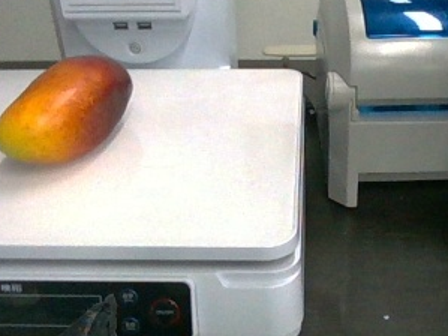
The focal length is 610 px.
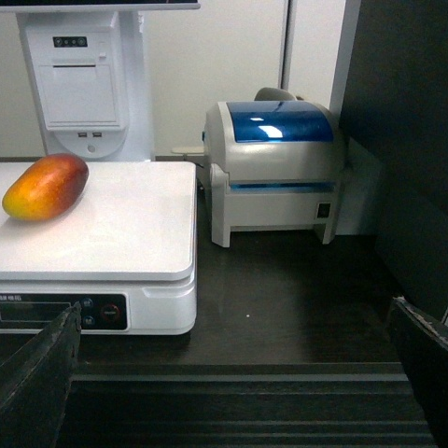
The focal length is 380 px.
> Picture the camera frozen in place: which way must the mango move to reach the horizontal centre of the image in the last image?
right
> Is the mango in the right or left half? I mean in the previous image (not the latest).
left
